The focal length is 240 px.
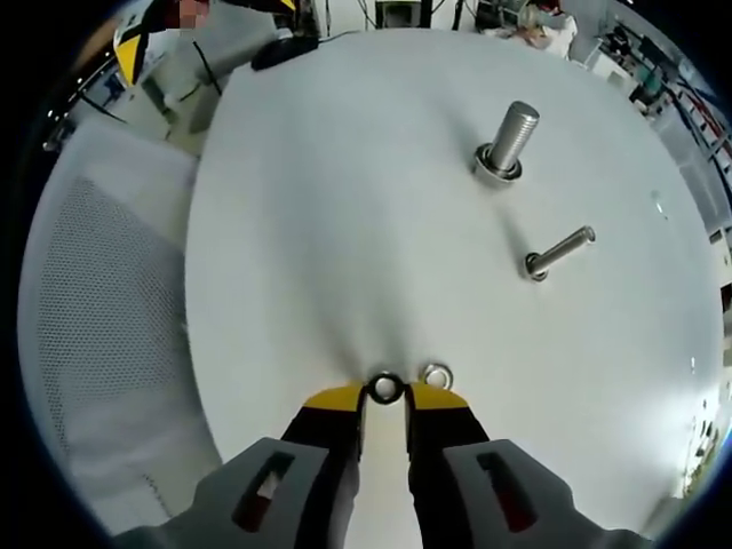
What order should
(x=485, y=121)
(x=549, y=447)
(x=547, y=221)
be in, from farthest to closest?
(x=485, y=121)
(x=547, y=221)
(x=549, y=447)

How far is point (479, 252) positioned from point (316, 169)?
0.129 m

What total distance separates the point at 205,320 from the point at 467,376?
0.173 meters

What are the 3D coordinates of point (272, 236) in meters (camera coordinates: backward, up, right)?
(-0.150, 0.030, -0.069)

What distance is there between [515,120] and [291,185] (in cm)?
15.6

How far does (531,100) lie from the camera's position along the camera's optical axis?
192mm

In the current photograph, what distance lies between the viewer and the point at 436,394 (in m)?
0.091

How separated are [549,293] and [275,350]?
17.9 cm

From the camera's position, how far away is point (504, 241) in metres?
0.143

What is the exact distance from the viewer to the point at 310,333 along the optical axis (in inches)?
5.24

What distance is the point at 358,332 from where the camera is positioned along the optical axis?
5.21 inches

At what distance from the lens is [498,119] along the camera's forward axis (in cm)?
17.7

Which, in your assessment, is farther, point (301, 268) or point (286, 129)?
point (286, 129)

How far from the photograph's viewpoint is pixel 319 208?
154 millimetres

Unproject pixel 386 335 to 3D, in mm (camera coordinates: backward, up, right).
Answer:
(-131, -31, 6)

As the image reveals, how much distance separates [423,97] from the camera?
0.607 ft

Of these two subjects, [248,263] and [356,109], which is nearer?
[248,263]

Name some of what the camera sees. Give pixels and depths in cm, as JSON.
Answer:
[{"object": "large bolt", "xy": [506, 142], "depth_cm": 11.7}, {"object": "small bolt", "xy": [559, 253], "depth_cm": 10.1}, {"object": "washer", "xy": [388, 388], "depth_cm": 12.2}, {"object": "bench", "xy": [321, 206], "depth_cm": 15.4}]
